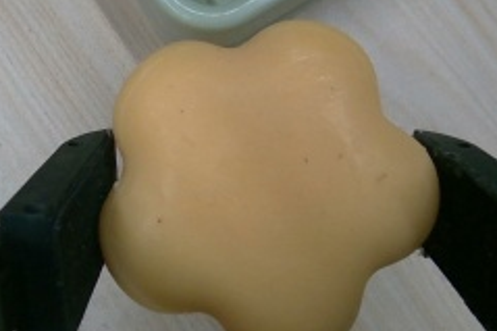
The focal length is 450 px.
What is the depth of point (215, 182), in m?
0.07
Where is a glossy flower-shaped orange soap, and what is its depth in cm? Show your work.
Position in the image: (273, 198)
Edges: (114, 112), (419, 246)
Span in pixels = √((419 - 114)² + (246 - 112)²) = 333 px
True span ≈ 5.8 cm
Distance from the camera = focal length × true span / span in pixels = 450 × 5.8 / 333 = 7.8 cm
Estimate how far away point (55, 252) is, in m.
0.07
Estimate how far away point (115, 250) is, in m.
0.08
